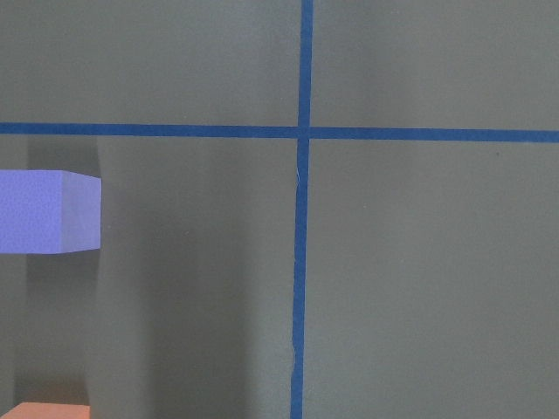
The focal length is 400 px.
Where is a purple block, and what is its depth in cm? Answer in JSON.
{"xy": [49, 207], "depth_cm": 29.0}
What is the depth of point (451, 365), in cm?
34.3
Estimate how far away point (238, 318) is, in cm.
34.7
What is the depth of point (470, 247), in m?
0.343
